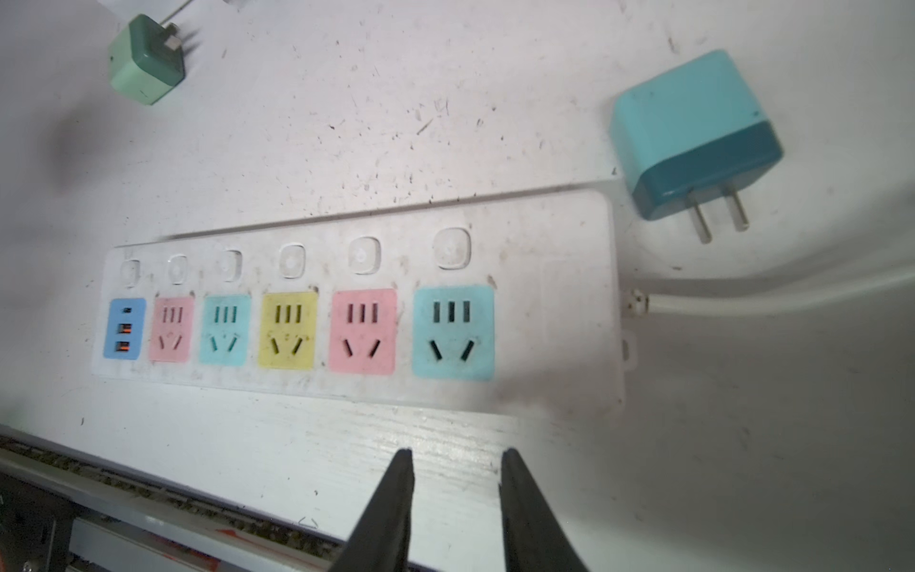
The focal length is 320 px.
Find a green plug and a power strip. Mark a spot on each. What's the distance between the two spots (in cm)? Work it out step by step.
Green plug: at (144, 50), depth ≈ 23.3 cm
Power strip: at (449, 306), depth ≈ 12.9 cm
Difference in the image plane ≈ 27.9 cm
Depth difference = 23.3 − 12.9 = 10.4 cm
Distance = √(difference in the image plane² + depth difference²) = √(27.9² + 10.4²) = 29.8 cm
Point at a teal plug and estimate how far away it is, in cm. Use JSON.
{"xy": [694, 137], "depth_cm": 11.4}
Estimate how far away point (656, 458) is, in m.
0.126
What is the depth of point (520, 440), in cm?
14.3
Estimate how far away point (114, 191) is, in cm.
27.0
